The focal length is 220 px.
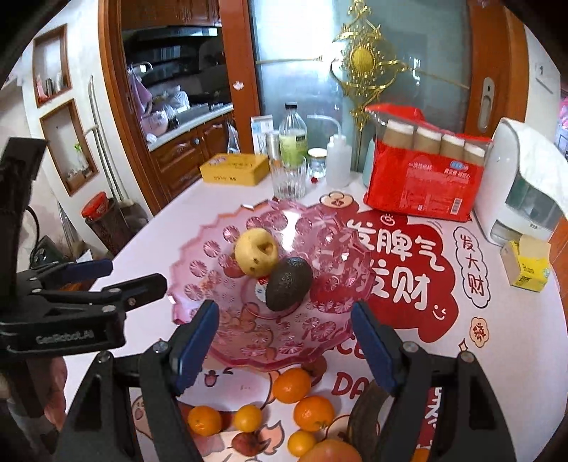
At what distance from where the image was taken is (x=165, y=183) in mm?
1225

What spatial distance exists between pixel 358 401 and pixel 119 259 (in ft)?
1.752

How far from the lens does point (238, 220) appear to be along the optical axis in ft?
1.199

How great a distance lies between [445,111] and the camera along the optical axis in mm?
366

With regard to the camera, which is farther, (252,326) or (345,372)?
(252,326)

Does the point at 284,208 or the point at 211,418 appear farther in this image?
the point at 284,208

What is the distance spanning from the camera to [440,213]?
1.304ft

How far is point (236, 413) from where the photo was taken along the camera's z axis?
18.5 centimetres

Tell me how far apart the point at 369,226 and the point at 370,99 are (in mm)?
348

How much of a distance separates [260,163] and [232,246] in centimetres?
28.5

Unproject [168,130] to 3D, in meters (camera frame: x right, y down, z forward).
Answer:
(-0.781, -0.762, 1.157)

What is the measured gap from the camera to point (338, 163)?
482mm

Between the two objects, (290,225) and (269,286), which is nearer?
(269,286)

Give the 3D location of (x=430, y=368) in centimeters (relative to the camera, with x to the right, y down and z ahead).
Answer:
(5.2, 4.4, 5.5)

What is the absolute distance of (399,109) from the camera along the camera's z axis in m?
0.322

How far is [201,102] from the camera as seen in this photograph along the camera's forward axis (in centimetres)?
154.4

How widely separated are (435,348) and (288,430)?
0.226 m

